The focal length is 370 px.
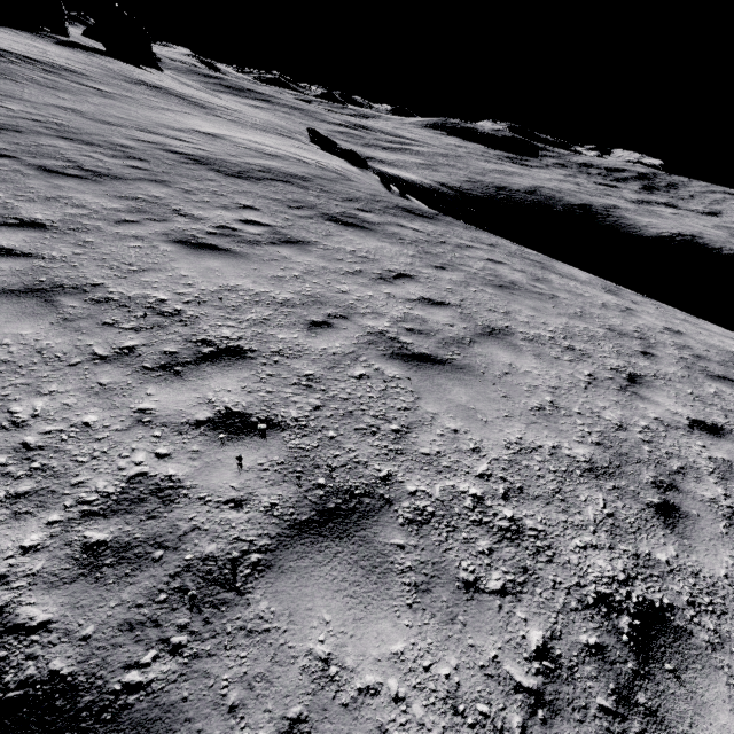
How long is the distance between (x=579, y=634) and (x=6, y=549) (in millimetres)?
3413

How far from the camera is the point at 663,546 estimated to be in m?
3.04

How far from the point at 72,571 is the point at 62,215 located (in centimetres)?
608

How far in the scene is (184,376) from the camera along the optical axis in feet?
11.3

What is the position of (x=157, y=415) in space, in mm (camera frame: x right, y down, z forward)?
(-1709, 398, 2996)

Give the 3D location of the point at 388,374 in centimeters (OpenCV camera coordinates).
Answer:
(24, 9, 420)

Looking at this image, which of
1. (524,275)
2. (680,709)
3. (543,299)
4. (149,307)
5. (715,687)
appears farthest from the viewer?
(524,275)

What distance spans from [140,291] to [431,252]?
628cm

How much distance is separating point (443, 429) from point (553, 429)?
1353 millimetres

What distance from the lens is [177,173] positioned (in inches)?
371

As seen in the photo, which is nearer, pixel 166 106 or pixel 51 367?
pixel 51 367

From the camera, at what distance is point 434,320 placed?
18.6 ft

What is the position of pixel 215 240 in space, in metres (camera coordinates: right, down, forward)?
(-2.63, -2.19, 6.34)

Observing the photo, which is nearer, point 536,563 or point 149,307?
point 536,563

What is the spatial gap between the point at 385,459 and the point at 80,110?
59.1 ft

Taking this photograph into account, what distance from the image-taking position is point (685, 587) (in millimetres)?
2766

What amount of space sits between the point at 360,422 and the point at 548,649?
6.78 ft

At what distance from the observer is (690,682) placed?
223 cm

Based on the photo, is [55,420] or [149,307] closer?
[55,420]

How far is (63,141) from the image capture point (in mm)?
9531

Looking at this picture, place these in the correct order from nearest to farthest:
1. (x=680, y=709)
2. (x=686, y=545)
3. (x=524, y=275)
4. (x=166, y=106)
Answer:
(x=680, y=709)
(x=686, y=545)
(x=524, y=275)
(x=166, y=106)

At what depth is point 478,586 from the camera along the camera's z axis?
243 centimetres

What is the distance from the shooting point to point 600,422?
171 inches
